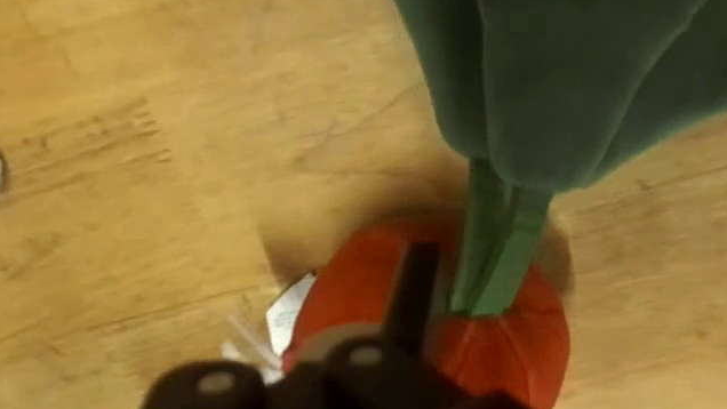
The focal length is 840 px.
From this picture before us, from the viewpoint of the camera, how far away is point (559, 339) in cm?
24.6

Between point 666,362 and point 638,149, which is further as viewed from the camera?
point 666,362

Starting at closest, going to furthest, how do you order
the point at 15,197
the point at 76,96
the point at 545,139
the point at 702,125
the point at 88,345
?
the point at 545,139, the point at 702,125, the point at 76,96, the point at 15,197, the point at 88,345

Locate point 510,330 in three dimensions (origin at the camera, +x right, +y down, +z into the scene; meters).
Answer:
(0.040, 0.034, 0.225)

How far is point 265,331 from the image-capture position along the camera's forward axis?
0.305 m

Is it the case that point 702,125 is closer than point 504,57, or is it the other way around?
point 504,57

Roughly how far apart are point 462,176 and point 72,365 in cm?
15.6

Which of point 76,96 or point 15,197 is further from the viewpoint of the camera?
point 15,197

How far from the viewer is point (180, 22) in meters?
0.252

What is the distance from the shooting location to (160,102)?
10.46 inches

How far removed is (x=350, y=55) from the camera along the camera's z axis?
0.819ft

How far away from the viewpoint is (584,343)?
291 mm

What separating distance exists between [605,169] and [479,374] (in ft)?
0.204

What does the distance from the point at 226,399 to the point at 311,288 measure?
0.154 m

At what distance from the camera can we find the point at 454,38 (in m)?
0.218

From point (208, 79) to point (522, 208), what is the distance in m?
0.105

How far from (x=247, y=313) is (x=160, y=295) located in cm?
2.9

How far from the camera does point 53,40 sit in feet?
0.853

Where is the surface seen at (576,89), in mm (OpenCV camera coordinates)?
(52, -28, 199)

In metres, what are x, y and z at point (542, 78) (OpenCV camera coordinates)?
(0.044, -0.031, 0.200)

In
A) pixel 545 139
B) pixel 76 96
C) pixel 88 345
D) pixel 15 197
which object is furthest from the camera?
pixel 88 345

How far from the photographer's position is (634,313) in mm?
283

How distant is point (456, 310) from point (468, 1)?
0.266 ft
